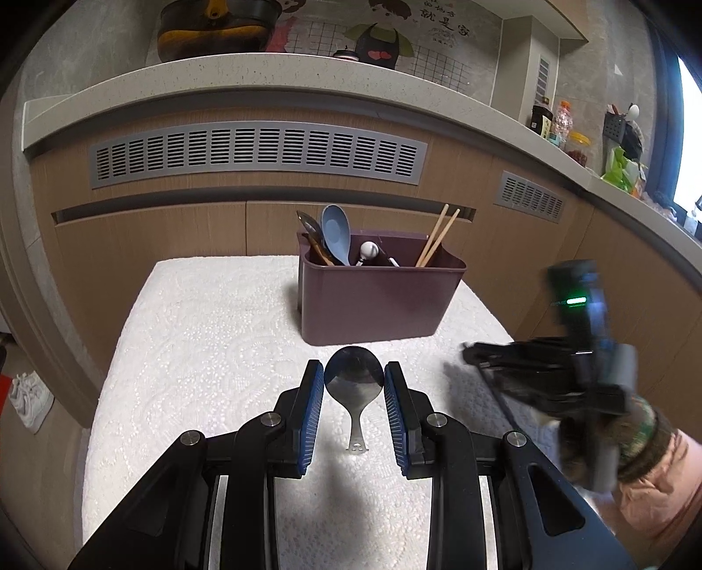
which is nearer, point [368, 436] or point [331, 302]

point [368, 436]

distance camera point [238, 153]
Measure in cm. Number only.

34

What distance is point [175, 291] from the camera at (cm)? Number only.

33

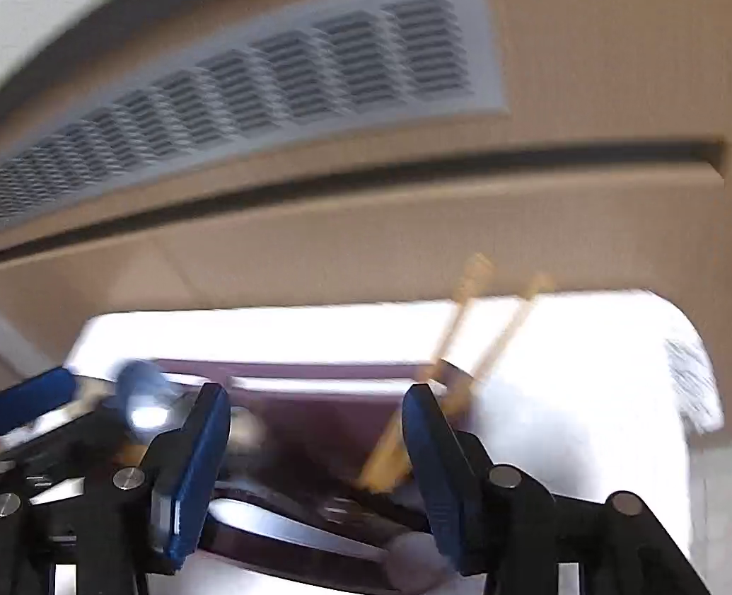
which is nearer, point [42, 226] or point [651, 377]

point [651, 377]

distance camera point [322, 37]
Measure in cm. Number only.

20

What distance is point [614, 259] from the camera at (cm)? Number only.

27

